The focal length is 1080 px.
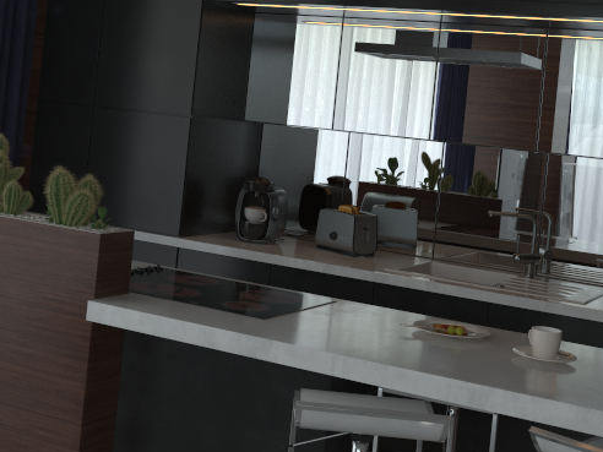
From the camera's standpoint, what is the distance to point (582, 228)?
4.85 m

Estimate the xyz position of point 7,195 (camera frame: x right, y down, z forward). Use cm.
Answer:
(-97, -10, 357)

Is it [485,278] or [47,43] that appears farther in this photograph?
[47,43]

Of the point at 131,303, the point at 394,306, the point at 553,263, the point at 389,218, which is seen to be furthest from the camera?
the point at 389,218

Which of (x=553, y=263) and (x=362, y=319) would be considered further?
(x=553, y=263)

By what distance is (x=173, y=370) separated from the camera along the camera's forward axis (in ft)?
11.4

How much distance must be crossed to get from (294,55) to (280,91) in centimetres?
19

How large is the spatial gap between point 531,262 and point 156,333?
2134mm

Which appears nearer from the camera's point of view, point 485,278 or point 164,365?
point 164,365

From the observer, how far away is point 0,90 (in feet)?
17.2

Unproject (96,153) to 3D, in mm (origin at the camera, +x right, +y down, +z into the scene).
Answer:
(-997, -351, 5247)

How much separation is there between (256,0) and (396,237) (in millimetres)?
1337

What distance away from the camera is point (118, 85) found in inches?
203

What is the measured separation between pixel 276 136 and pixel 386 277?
4.27 ft

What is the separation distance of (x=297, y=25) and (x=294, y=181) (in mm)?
805

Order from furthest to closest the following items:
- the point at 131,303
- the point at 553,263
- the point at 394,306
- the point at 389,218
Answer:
1. the point at 389,218
2. the point at 553,263
3. the point at 394,306
4. the point at 131,303

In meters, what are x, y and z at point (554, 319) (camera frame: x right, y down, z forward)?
(0.98, 0.35, 4.26)

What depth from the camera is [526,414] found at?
273 cm

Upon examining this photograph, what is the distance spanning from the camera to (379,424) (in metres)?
2.68

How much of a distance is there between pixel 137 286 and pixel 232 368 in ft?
1.66

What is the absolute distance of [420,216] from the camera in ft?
17.1

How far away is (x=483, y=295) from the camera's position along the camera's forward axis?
435cm

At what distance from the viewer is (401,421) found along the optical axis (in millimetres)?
2664
